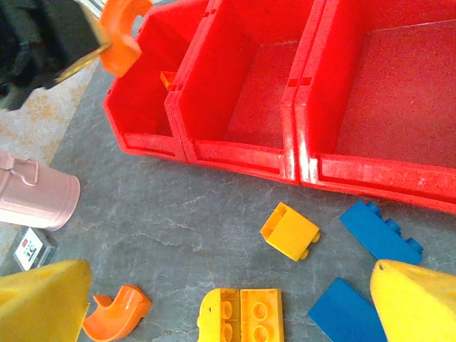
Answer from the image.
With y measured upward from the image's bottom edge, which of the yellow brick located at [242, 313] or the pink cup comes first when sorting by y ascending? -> the yellow brick
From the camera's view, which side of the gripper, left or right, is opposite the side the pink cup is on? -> right
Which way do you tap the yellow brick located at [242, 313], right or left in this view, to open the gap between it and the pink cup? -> right
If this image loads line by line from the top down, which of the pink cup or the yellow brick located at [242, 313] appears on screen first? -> the pink cup
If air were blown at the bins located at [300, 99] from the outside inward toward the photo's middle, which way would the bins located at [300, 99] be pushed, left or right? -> left
